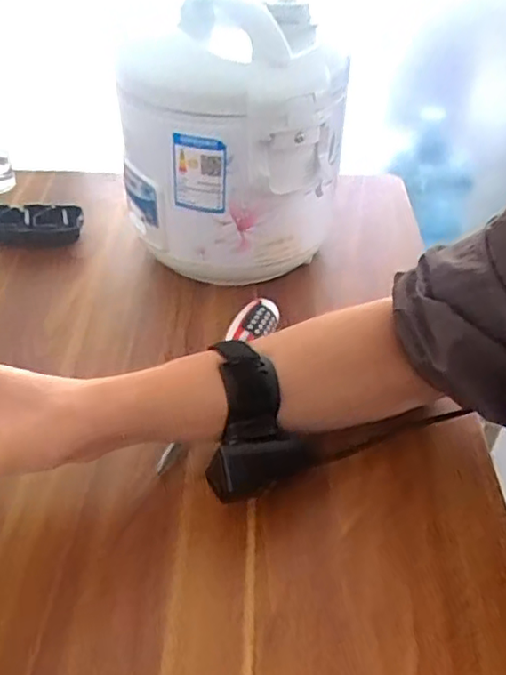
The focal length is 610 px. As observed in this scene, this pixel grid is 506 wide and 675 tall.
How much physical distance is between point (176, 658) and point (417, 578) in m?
0.155

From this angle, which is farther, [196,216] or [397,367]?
[196,216]

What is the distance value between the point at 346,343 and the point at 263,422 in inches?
3.19

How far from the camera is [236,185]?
1.653ft

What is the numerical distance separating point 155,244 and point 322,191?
16.5 centimetres

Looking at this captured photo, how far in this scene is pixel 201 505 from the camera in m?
0.415

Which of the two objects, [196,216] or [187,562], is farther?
[196,216]

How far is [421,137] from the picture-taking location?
157.3 centimetres

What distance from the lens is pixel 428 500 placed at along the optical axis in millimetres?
427

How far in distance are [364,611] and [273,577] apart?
0.058m

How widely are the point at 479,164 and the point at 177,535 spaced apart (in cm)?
141.5

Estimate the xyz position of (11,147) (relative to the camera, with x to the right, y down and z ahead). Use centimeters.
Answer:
(-29.4, -23.1, 74.2)

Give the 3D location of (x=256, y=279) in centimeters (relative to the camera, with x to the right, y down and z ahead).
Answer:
(0.3, -5.6, 59.6)

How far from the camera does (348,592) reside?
375mm

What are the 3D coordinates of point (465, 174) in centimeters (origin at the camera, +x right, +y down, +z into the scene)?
(52.4, -40.1, 153.4)

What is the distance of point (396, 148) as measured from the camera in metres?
1.530

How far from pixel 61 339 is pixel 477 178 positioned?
4.211ft

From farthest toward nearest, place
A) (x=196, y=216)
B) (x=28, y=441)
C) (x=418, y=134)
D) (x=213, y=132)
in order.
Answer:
(x=418, y=134), (x=196, y=216), (x=213, y=132), (x=28, y=441)

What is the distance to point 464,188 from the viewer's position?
1.516 m

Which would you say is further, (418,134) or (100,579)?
(418,134)

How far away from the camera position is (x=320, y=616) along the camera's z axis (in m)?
0.364

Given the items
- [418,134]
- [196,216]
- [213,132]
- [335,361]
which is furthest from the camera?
[418,134]

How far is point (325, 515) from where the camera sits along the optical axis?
0.413 m
